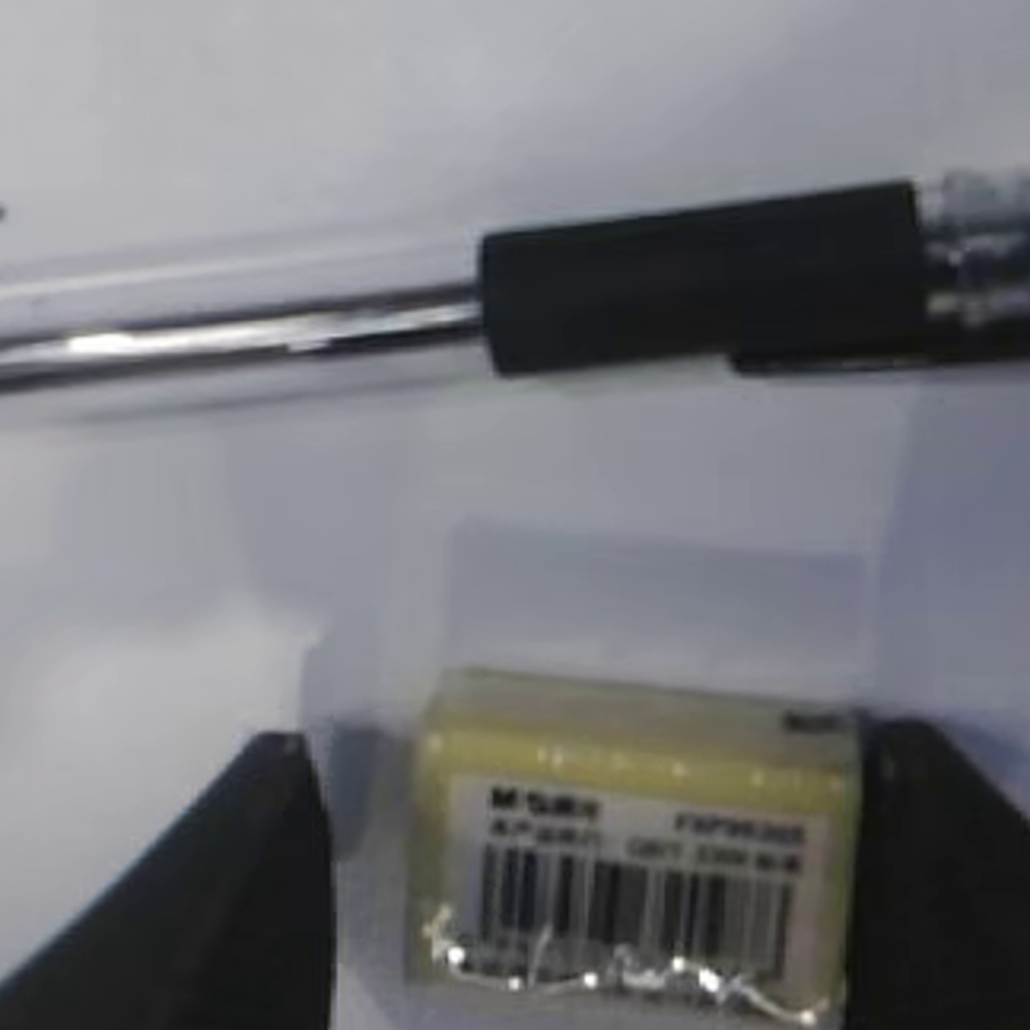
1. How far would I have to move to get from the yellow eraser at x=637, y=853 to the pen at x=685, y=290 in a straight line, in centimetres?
3.8 centimetres
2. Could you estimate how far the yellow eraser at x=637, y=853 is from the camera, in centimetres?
10.7 centimetres
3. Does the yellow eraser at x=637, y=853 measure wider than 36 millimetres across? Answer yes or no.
no
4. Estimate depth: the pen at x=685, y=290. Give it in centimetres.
10.1 centimetres
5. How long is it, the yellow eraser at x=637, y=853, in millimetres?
31 millimetres
